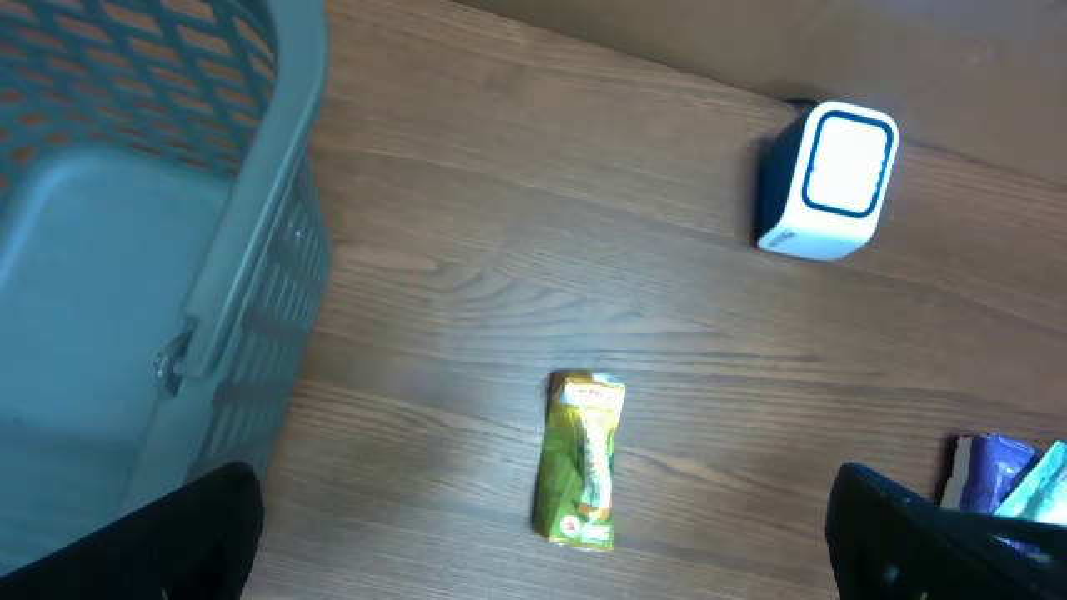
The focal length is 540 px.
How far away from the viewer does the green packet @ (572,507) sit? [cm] 41.5 cm
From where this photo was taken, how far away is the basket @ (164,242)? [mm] 428 mm
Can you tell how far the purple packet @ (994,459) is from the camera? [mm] 468 mm
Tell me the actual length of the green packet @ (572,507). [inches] 5.2 in
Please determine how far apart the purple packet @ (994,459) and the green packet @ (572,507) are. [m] 0.377 m
